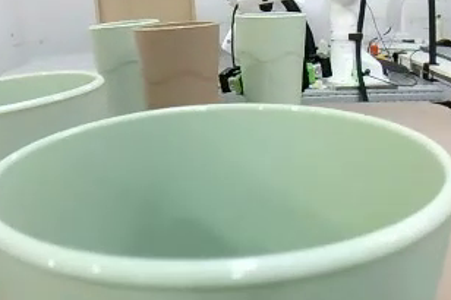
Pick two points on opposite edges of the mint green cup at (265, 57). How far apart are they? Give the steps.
Actual size: about 8.0 cm
Edge pixels: (237, 57), (303, 57)
Size in pixels = 303 - 237 = 66 px
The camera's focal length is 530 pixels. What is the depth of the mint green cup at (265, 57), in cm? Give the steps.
Distance = focal length * actual size / size in pixels = 530 * 8.0 / 66 = 64.2 cm
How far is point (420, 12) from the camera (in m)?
3.012
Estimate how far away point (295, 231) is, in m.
0.134
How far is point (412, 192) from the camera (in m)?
0.098
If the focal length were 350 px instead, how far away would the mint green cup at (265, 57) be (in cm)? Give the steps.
Distance = focal length * actual size / size in pixels = 350 * 8.0 / 66 = 42.4 cm
